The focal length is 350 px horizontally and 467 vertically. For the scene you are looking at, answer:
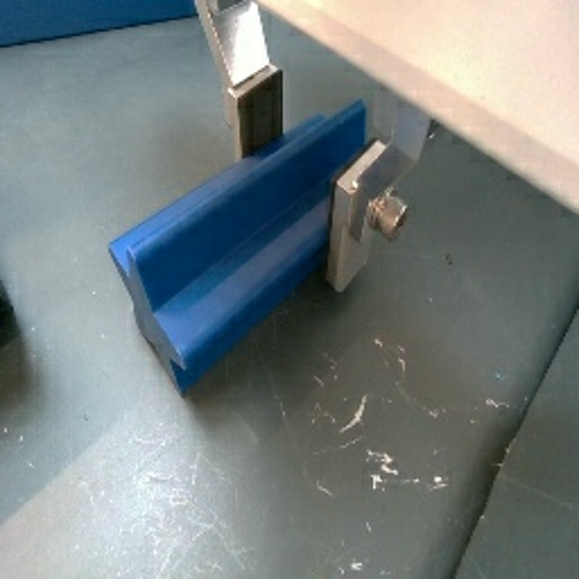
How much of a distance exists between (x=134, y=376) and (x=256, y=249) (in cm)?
5.3

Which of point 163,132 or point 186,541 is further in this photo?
point 163,132

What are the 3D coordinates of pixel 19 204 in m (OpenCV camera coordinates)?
(-0.116, -0.028, 0.154)

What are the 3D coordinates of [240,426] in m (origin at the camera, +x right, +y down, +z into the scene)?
(-0.014, 0.034, 0.115)

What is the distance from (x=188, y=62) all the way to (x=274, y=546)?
21.6 centimetres

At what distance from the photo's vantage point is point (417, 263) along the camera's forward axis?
0.158 m

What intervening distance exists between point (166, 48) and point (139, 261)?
0.184 m

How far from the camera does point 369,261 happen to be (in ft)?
0.510

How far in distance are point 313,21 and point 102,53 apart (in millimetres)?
203

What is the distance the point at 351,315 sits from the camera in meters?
0.141

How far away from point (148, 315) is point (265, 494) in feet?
0.176

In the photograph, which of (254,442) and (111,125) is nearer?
(254,442)

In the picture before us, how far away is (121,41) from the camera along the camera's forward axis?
0.231 meters

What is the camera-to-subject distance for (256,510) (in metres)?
0.103

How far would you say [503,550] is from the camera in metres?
0.090

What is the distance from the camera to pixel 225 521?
0.101 m

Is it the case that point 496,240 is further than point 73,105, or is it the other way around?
point 73,105

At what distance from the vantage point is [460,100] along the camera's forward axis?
61 millimetres

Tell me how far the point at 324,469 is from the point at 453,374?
58 millimetres

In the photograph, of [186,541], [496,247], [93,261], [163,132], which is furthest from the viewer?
[163,132]

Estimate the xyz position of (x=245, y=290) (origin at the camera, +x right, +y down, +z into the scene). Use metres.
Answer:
(-0.011, 0.000, 0.105)

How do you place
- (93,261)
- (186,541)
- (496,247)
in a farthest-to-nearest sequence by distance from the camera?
(496,247) → (93,261) → (186,541)

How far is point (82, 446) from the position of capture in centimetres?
10.8
